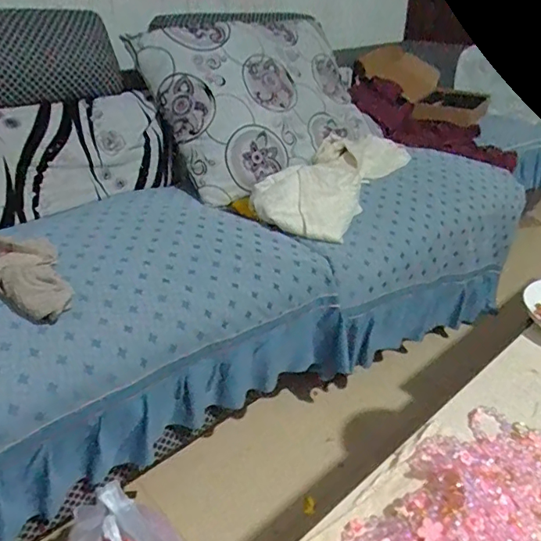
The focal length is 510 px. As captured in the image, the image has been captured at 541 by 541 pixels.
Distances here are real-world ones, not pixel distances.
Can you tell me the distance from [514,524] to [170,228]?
869 millimetres

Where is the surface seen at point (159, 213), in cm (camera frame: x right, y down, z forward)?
(-26.4, -13.6, 119.9)

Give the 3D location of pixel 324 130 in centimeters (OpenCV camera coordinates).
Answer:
(16.5, -43.3, 155.9)

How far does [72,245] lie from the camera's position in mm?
1075

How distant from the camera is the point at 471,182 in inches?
62.30

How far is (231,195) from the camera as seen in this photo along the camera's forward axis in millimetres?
1430

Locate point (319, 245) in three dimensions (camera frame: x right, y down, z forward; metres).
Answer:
(0.122, -0.061, 1.259)

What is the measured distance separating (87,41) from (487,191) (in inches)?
48.97

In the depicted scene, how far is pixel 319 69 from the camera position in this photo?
1.662m

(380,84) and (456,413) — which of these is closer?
(456,413)

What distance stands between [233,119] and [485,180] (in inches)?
32.60

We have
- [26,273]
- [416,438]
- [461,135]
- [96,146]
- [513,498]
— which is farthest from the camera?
[461,135]

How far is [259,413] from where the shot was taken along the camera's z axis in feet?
4.306

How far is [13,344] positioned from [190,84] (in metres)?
0.875

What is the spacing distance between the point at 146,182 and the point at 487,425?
1103 millimetres

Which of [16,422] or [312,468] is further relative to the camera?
[312,468]

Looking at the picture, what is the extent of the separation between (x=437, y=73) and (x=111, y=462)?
2.265 meters

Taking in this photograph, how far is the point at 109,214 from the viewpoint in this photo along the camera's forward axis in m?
1.251

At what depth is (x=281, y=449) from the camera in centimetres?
122.0

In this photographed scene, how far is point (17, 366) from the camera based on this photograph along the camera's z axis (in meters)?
0.798

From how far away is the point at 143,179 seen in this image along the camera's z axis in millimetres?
1411

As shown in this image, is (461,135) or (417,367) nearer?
(417,367)

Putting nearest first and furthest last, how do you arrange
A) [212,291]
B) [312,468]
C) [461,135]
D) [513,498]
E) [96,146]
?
[513,498] → [212,291] → [312,468] → [96,146] → [461,135]
